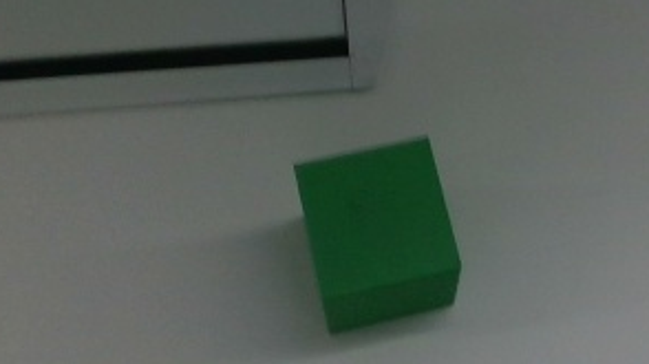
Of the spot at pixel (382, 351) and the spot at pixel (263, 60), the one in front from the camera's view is the spot at pixel (382, 351).
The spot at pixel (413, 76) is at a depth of 40.9 cm.
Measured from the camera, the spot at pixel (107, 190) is 39.3 cm away.
